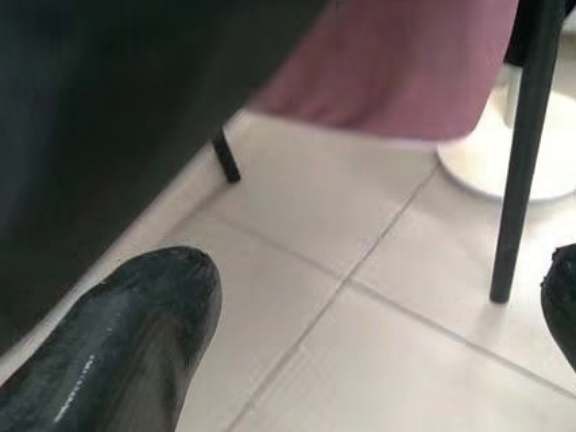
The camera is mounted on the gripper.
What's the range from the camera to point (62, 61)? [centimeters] roughly 13.7 centimeters
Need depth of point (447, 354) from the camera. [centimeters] roughly 79.0 centimeters
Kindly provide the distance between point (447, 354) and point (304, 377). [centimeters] roughly 21.5 centimeters
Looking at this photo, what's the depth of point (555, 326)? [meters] roughly 0.093 meters
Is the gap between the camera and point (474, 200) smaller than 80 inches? yes
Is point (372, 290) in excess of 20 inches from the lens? yes
